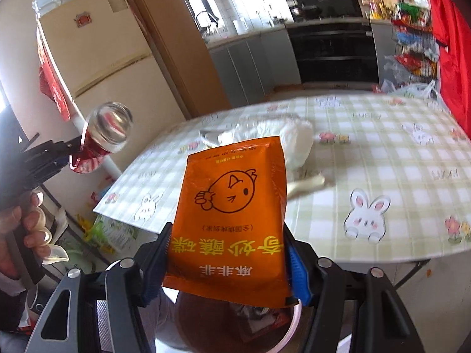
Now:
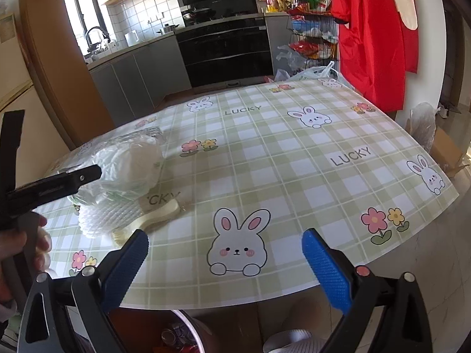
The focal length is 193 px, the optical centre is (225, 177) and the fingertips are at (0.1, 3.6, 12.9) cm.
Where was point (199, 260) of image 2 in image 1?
[337, 225]
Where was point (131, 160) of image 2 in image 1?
[297, 136]
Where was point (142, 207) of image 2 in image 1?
[294, 176]
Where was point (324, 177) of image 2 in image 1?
[426, 185]
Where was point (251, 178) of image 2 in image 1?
[377, 172]
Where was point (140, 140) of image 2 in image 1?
[300, 122]
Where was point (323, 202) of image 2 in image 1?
[423, 202]
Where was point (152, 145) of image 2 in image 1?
[309, 128]
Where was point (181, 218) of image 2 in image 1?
[323, 191]
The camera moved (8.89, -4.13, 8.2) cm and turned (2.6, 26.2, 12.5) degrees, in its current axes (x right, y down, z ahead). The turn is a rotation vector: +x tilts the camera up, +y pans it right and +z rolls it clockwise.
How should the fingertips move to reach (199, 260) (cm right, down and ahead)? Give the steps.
Match in image 1: (337, 225)
Lens distortion: too large to triangulate
Depth ~ 21.7 cm
Right of the camera ~ -3.3 cm
Down from the camera ~ 10.1 cm
Offset = (right, down, depth) - fingertips = (-3.3, 10.1, 21.7) - (0.1, 3.6, 12.9) = (-3.4, 6.5, 8.8) cm
Between the fingers? no
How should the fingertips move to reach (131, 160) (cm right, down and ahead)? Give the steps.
Match in image 1: (297, 136)
Lens distortion: too large to triangulate
Depth ~ 24.2 cm
Right of the camera ~ -13.0 cm
Down from the camera ~ -2.4 cm
Offset = (right, down, depth) - fingertips = (-13.0, -2.4, 24.2) - (0.1, 3.6, 12.9) = (-13.1, -6.0, 11.3) cm
Between the fingers? no
